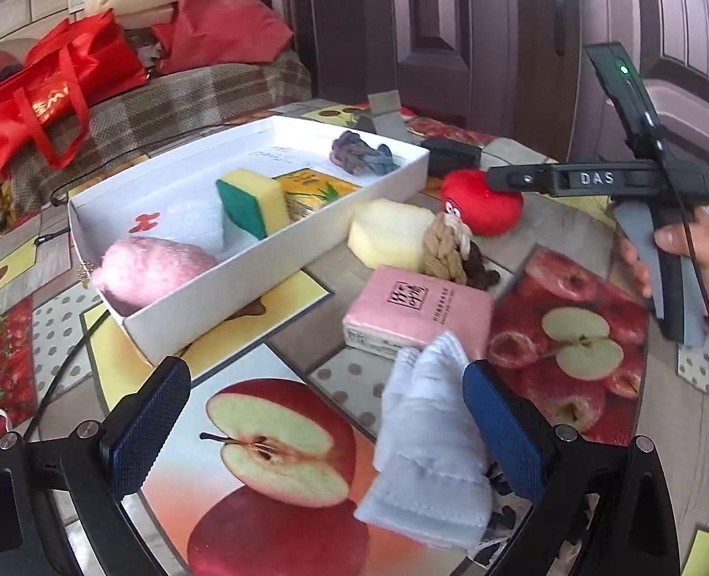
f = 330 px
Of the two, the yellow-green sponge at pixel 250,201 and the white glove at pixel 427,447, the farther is the yellow-green sponge.
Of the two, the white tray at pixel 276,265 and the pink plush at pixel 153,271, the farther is the white tray.
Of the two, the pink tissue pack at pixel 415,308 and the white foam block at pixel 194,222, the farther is the white foam block.
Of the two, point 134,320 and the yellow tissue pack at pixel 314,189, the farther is the yellow tissue pack at pixel 314,189.
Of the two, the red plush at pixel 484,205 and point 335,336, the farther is the red plush at pixel 484,205.
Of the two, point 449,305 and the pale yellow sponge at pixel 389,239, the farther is the pale yellow sponge at pixel 389,239.
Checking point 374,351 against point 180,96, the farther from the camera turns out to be point 180,96.
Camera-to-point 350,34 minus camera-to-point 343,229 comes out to 45.9 centimeters.
